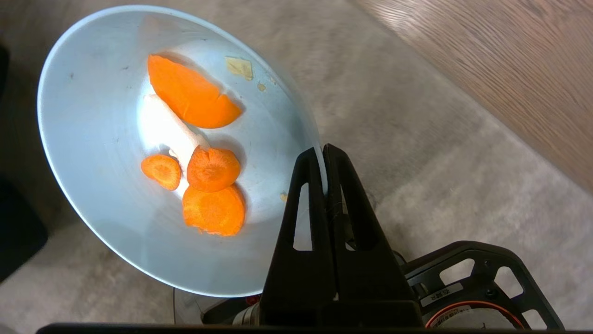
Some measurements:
The depth of the point at [449, 37] is 69.0 centimetres.
The depth of the point at [170, 66] is 12.7 centimetres.
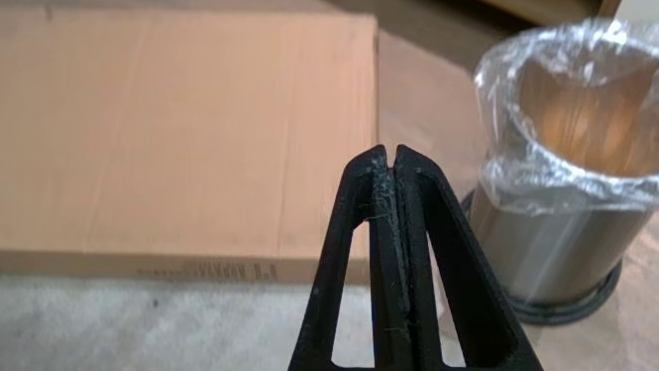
The depth of the point at [53, 33] is 106.3 centimetres.
The depth of the point at [95, 3] is 124.3 centimetres.
